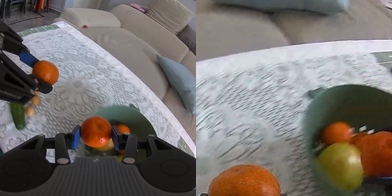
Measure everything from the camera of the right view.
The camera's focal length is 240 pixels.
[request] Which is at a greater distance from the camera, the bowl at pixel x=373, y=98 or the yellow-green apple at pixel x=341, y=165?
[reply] The bowl.
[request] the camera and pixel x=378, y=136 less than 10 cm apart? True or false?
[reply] False.
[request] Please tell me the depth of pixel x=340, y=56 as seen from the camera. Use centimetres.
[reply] Approximately 58.1 cm.
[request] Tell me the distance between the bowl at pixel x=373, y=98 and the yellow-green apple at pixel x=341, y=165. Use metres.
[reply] Approximately 0.138 m.
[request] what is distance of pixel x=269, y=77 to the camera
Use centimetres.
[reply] Approximately 49.0 cm.
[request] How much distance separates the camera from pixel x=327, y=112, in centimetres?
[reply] Approximately 35.3 cm.
